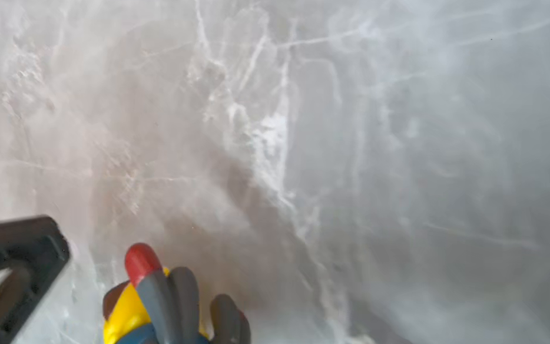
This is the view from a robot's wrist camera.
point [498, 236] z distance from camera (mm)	122
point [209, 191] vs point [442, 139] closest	point [442, 139]
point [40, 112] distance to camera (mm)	213
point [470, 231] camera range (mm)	124
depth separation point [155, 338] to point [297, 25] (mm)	43
